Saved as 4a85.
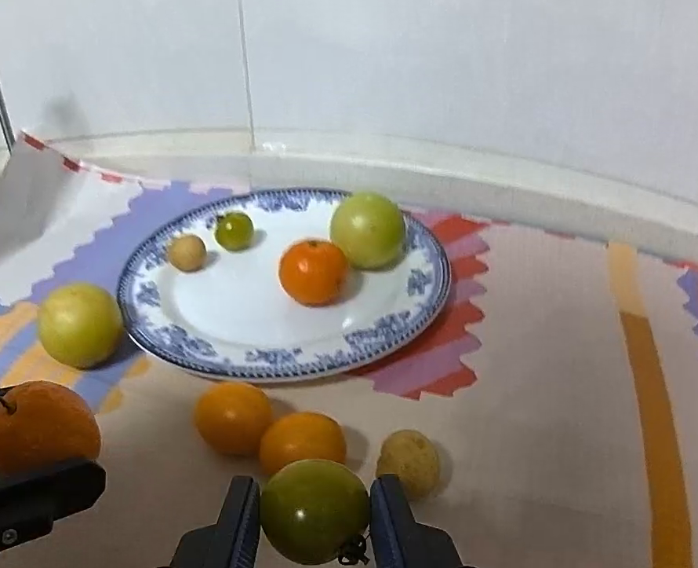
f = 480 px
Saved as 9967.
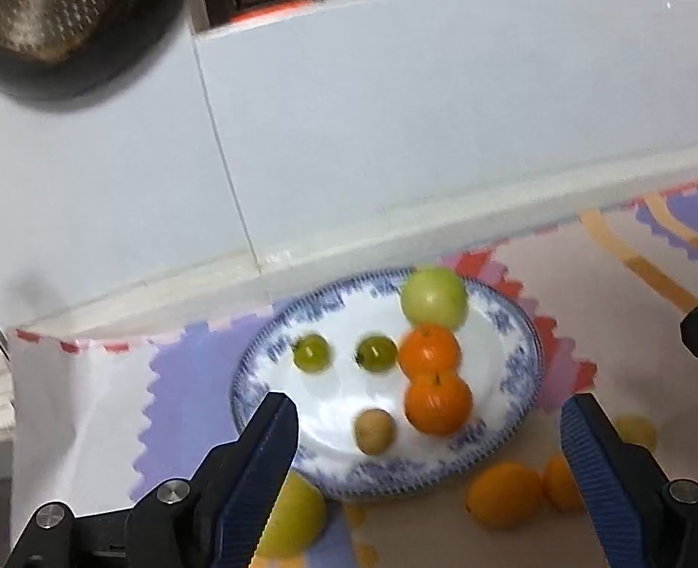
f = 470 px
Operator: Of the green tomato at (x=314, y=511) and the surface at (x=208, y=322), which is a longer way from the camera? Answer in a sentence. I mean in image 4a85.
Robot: I'd go with the surface at (x=208, y=322).
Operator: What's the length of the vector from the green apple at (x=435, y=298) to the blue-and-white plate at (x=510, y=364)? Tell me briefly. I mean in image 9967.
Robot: Approximately 7.0cm.
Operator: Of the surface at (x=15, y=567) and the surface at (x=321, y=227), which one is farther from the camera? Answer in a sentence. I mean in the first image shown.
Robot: My answer is the surface at (x=321, y=227).
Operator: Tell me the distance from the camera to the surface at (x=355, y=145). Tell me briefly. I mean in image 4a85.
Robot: Somewhere near 39.3cm.
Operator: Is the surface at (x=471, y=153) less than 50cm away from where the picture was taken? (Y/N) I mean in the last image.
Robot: Y
